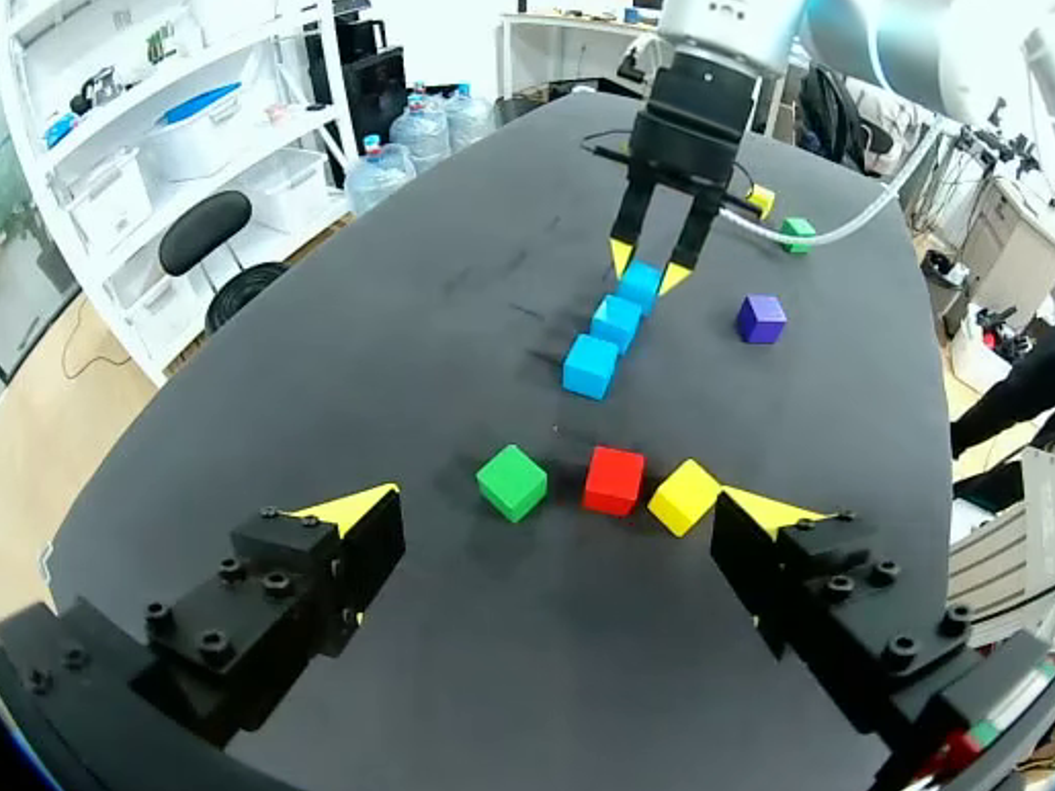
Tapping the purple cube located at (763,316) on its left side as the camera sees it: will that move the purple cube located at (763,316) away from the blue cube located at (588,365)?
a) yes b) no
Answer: a
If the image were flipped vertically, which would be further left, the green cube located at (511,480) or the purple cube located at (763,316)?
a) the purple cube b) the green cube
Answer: b
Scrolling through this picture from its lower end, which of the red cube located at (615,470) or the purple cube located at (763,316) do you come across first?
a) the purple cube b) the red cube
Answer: b
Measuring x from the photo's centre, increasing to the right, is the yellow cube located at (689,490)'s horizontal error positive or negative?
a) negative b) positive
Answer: b
